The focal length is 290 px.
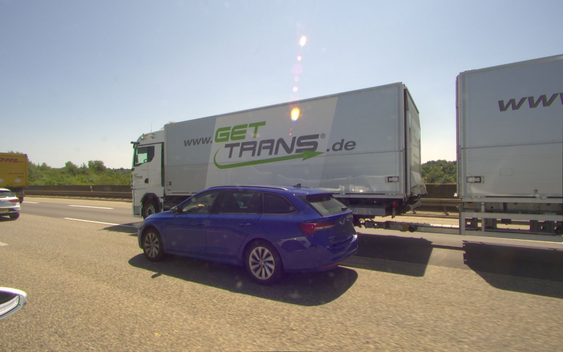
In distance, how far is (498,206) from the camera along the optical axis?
5814 millimetres

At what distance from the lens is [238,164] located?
8746mm

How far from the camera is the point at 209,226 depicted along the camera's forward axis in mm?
4816

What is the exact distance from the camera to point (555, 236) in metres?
5.79

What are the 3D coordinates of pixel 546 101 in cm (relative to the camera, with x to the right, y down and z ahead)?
(466, -135, 507)

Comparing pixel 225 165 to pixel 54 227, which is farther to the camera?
pixel 54 227

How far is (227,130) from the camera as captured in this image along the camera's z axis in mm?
9020

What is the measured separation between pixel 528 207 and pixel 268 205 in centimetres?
512

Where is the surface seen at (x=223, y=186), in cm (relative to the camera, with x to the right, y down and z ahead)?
(-103, 8, 509)

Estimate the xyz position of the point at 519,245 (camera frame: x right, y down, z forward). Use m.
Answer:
(5.89, 1.52, 7.14)

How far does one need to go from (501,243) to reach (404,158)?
3.75m

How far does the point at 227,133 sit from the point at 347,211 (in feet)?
18.4

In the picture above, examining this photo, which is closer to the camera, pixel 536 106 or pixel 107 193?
pixel 536 106

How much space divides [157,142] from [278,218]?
8.34 m

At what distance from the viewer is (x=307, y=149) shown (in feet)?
24.7

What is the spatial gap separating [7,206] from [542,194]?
18.1 metres

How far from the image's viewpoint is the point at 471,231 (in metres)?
6.57

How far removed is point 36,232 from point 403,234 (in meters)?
11.6

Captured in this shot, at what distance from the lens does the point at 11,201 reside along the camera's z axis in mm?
12683

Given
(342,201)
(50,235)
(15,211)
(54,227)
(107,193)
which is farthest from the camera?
(107,193)

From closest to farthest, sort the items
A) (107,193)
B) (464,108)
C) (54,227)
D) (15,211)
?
(464,108) → (54,227) → (15,211) → (107,193)

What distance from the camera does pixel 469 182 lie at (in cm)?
574

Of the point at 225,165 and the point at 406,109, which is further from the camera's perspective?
the point at 225,165
